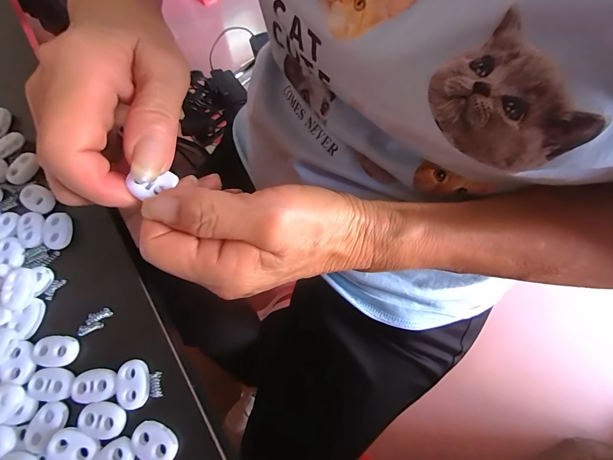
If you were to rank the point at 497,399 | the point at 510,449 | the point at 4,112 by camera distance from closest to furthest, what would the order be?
the point at 4,112, the point at 510,449, the point at 497,399

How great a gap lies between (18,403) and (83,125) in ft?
0.461

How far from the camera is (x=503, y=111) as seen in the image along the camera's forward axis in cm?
12.9

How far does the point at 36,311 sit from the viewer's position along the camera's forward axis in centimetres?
18.0

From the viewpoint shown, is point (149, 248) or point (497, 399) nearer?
point (149, 248)

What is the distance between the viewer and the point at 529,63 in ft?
0.378

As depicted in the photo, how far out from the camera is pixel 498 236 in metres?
0.172

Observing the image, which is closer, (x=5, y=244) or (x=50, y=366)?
(x=50, y=366)

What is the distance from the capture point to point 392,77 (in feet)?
0.482

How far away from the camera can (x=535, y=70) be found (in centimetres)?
11.5

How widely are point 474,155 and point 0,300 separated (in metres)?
0.256

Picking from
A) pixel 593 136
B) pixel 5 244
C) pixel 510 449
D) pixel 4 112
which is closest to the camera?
pixel 593 136

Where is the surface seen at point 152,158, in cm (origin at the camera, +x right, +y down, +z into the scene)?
(-7.2, -3.4, 15.2)

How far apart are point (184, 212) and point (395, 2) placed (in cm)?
12.9

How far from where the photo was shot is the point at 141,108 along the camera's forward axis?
0.152 meters

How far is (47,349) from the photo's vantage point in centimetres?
17.2

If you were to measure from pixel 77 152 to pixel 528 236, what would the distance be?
8.57 inches

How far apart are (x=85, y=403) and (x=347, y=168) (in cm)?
19.9

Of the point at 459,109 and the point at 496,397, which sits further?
the point at 496,397

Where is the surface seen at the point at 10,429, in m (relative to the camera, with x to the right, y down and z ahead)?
(-0.146, 0.099, 0.161)

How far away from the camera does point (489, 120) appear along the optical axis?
0.134 m

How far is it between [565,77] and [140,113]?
172 millimetres

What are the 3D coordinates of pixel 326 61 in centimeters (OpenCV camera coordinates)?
(1.1, -9.5, 18.2)
